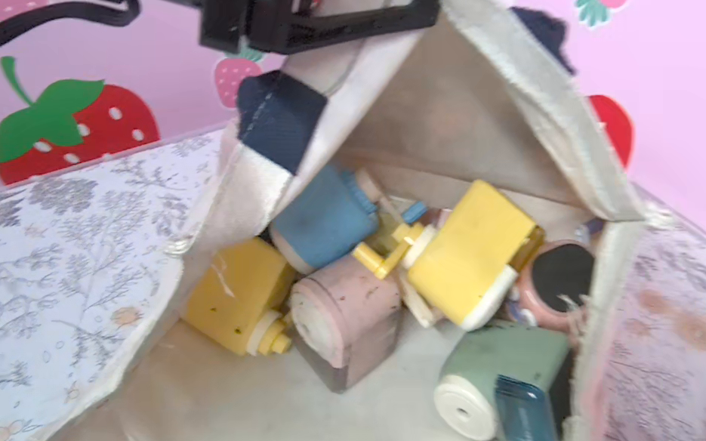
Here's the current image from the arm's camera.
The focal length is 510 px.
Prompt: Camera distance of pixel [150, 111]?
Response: 26.1 in from the camera.

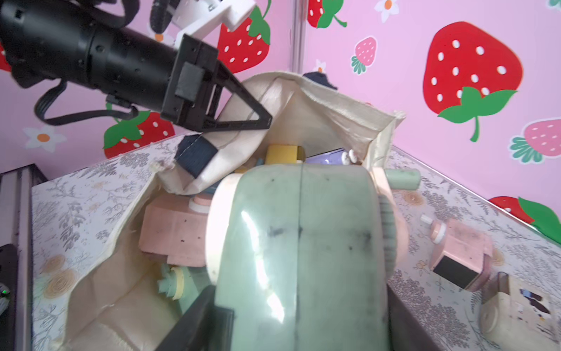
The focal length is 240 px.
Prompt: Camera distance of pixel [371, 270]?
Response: 2.6 in from the camera.

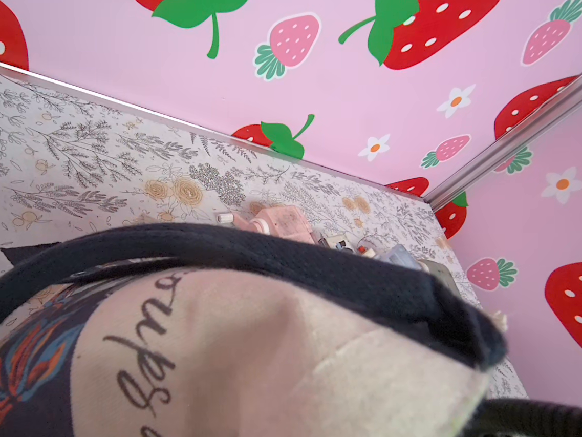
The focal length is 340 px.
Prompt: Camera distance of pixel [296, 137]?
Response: 23.8 in from the camera.

